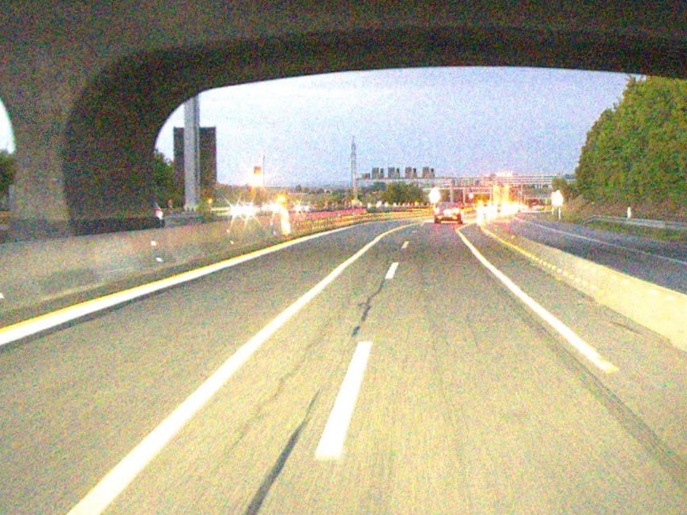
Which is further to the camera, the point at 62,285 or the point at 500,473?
the point at 62,285

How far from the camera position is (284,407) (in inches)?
369

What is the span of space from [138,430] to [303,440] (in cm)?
115

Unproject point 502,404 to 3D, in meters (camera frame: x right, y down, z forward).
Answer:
(1.20, 1.06, 9.62)

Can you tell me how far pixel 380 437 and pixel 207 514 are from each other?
6.97 ft

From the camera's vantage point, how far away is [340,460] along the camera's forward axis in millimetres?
7554

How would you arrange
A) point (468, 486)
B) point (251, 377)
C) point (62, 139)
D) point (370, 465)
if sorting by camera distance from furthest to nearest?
point (62, 139), point (251, 377), point (370, 465), point (468, 486)

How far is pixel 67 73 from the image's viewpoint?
31.1 m

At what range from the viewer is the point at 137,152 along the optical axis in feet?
126

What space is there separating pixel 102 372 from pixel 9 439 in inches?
120

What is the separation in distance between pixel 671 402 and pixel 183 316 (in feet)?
27.1

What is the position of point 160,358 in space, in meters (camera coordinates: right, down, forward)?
(-1.72, 0.90, 12.23)

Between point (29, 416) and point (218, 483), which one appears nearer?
point (218, 483)

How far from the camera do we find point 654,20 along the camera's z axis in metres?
38.0

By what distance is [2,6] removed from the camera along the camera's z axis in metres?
30.5

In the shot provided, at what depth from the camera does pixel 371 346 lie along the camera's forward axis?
1319 centimetres

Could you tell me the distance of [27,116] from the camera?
1211 inches

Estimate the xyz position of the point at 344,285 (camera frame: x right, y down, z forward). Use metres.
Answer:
(0.02, 0.46, 22.54)

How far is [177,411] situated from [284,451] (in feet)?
4.80

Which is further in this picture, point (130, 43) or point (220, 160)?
point (220, 160)

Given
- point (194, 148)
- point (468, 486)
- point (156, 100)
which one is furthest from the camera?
point (194, 148)

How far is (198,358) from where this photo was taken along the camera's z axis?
12326mm

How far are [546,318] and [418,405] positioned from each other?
7.04 m
